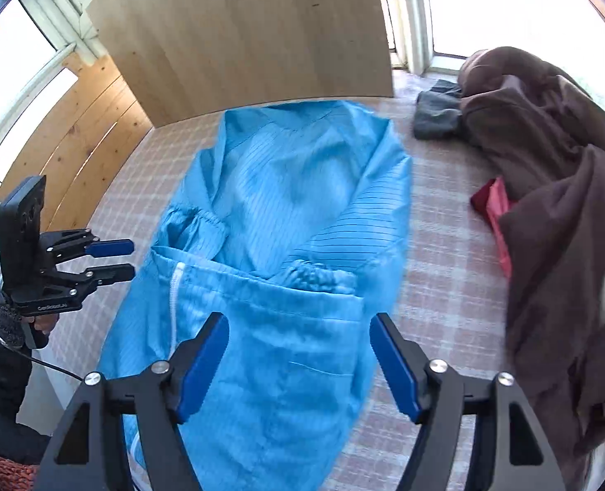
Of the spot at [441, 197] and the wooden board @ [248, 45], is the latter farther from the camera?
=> yes
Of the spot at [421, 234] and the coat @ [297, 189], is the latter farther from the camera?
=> yes
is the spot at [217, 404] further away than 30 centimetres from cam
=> no
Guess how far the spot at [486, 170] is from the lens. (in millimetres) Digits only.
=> 194
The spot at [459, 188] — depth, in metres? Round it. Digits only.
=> 0.20
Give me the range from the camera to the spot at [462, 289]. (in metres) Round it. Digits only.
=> 0.16
